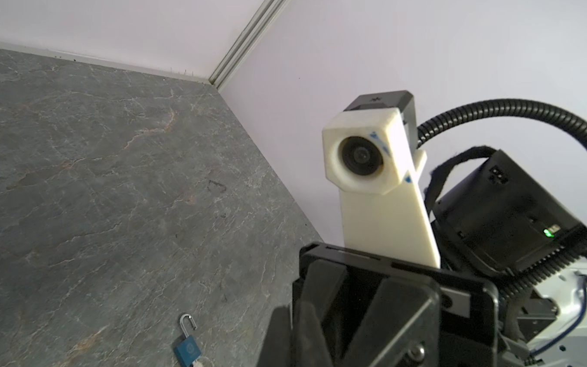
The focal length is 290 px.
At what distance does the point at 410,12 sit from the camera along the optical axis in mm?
636

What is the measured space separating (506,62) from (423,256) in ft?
2.090

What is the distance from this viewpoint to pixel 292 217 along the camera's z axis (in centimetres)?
70.9

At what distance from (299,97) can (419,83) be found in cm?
29.1

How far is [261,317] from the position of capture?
1.554 ft

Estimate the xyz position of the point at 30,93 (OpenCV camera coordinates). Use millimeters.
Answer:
(-373, -119, 396)

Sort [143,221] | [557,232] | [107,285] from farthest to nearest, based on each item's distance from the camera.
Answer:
[143,221]
[107,285]
[557,232]

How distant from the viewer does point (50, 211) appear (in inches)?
13.20

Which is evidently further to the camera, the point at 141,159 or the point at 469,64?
the point at 469,64

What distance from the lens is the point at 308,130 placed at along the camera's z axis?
2.483 ft

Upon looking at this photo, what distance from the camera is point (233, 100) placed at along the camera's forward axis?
82.7 cm

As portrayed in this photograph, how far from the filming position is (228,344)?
16.07 inches

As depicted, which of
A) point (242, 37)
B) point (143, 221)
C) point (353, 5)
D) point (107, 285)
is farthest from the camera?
point (242, 37)

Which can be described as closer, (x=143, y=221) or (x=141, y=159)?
(x=143, y=221)

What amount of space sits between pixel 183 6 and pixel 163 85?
16.4cm

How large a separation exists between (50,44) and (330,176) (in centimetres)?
57.7

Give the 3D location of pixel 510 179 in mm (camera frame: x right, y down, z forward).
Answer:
(128, -3, 176)

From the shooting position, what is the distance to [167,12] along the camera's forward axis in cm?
58.0

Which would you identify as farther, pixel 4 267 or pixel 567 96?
pixel 567 96

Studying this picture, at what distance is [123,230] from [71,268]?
0.241ft

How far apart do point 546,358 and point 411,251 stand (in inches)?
14.70

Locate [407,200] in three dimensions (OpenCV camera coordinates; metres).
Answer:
(0.051, 0.007, 0.134)

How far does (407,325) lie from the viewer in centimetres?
10.5
